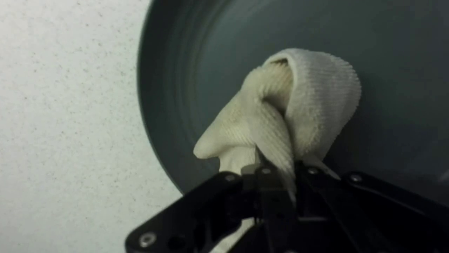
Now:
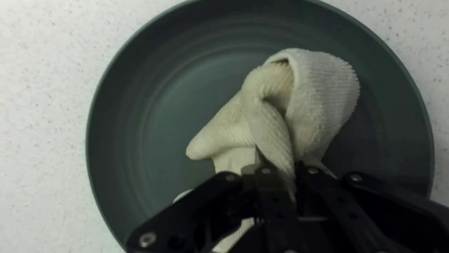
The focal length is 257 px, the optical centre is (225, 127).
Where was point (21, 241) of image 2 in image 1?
[71, 168]
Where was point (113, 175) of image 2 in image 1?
[166, 104]
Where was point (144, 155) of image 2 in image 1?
[198, 85]
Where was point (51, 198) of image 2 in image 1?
[99, 127]
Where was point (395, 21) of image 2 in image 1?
out of view
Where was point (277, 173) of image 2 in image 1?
on the gripper
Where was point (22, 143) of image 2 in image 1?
[71, 67]
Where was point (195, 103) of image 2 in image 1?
[262, 25]
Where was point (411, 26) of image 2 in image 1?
out of view
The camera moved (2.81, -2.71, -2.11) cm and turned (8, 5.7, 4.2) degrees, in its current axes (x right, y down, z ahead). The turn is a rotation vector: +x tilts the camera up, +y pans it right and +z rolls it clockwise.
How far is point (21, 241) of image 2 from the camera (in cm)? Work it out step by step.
Match in image 1: (71, 168)
Lens distortion: small
With the camera's turn undone = (71, 168) rotated by (-8, -5.7, -4.2) degrees = (32, 224)
Shift in y = 224 - 241 = -17 px
Pixels from centre = 224 - 127 = 97 px
Depth = (focal length · move down - pixels from centre · move ahead) / shift = (257 · (-2.71) - 97 · (-2.11)) / (-17) = (-696.47 - (-204.67)) / (-17) = -491.8 / (-17) = 28.9 cm
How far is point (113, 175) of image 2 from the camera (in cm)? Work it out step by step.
Match in image 1: (166, 104)
Lens distortion: small
With the camera's turn undone = (166, 104) rotated by (-8, -5.7, -4.2) degrees = (138, 145)
Shift in y = 145 - 175 = -30 px
Pixels from centre = 145 - 127 = 18 px
Depth = (focal length · move down - pixels from centre · move ahead) / shift = (257 · (-2.71) - 18 · (-2.11)) / (-30) = (-696.47 - (-37.98)) / (-30) = -658.49 / (-30) = 21.9 cm
